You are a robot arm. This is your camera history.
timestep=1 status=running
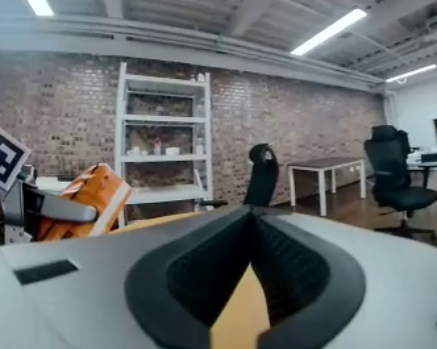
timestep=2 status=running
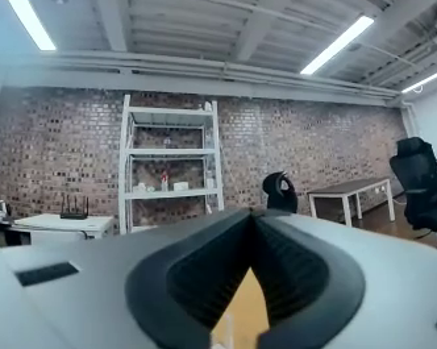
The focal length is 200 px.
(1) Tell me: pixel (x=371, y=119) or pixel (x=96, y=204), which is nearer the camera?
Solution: pixel (x=96, y=204)
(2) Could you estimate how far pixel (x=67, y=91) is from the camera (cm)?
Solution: 229
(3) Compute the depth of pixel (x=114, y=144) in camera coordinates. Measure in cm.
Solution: 243
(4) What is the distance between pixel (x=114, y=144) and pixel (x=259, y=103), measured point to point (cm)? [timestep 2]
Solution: 216
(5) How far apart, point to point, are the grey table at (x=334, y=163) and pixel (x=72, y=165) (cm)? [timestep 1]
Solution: 364
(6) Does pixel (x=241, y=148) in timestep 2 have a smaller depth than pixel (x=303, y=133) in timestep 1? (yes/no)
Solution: Yes.
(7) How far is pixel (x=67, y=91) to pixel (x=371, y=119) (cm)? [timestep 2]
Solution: 570
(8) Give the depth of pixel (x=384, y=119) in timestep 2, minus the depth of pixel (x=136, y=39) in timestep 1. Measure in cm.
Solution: 141
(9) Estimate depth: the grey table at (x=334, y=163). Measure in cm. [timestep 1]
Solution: 281
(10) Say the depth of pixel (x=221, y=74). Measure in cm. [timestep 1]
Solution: 276
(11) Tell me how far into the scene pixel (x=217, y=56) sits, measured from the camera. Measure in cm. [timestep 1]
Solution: 267
